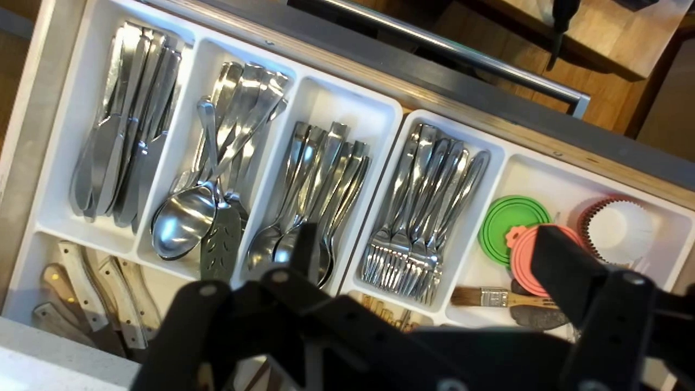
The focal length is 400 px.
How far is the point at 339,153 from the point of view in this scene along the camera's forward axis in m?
0.487

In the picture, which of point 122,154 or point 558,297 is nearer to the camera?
point 558,297

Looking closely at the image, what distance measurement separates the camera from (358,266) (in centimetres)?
48.4

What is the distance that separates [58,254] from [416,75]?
0.475 metres

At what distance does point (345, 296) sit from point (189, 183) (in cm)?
43.1

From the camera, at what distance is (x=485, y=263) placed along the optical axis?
50.7 centimetres

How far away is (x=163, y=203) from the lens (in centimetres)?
47.3

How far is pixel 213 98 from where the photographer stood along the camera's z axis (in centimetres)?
47.6

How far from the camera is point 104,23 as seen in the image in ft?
1.470

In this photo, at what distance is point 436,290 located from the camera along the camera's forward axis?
1.615 feet

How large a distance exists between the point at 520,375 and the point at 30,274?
0.574 m

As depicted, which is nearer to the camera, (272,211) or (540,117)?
(540,117)

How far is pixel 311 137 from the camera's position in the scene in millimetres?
482

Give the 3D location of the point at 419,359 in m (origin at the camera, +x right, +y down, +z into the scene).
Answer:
(0.013, 0.031, 0.075)

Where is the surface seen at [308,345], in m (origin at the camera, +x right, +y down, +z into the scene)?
(-0.010, 0.036, 0.095)

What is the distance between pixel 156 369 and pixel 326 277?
0.412 meters
